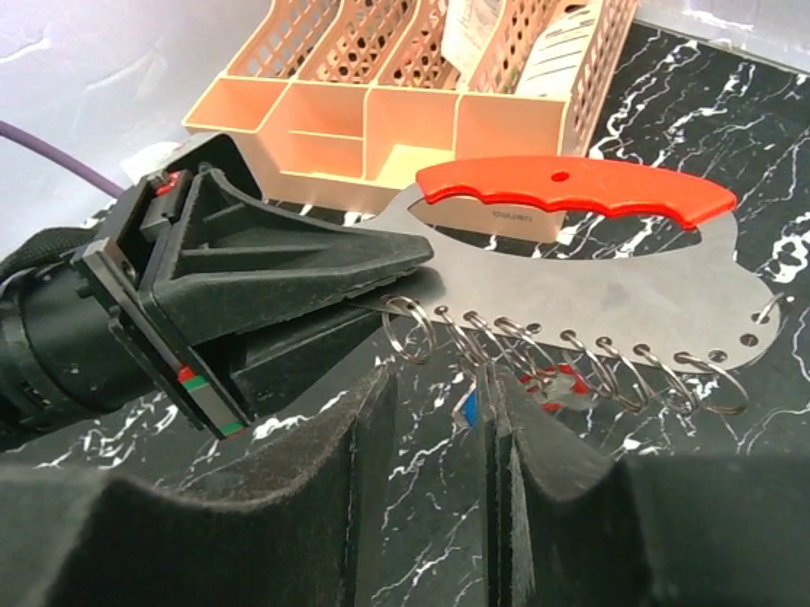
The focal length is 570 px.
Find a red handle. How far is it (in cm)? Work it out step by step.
Location: (611, 188)
Edge pixels: (420, 171), (735, 203)
Apparent span = sqrt((735 - 420)**2 + (203 - 171)**2) = 317 px
Real span ~ 11.4 cm
Depth = focal length * real span / apparent span = 570 * 11.4 / 317 = 20.5 cm
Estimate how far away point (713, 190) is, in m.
0.18
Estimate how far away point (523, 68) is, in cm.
53.4
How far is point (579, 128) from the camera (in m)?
0.46
